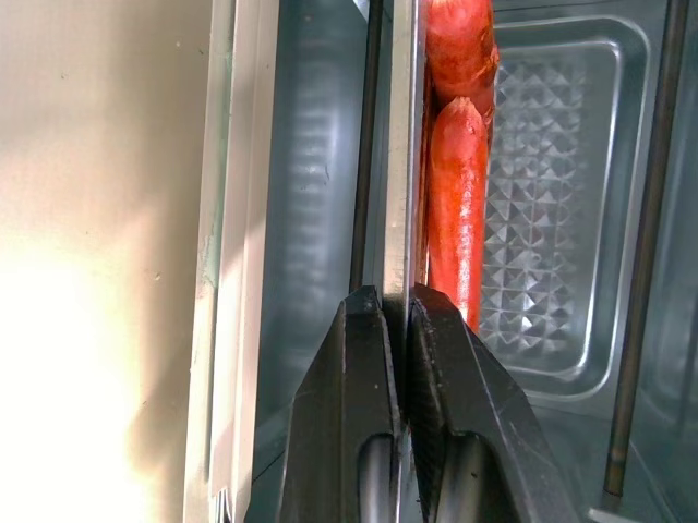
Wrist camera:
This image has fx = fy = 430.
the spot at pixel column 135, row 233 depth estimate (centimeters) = 16.2
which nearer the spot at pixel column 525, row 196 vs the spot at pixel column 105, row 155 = spot at pixel column 105, row 155
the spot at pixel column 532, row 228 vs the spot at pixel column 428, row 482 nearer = spot at pixel column 428, row 482
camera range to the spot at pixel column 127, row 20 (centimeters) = 15.6
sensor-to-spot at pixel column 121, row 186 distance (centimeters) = 15.9
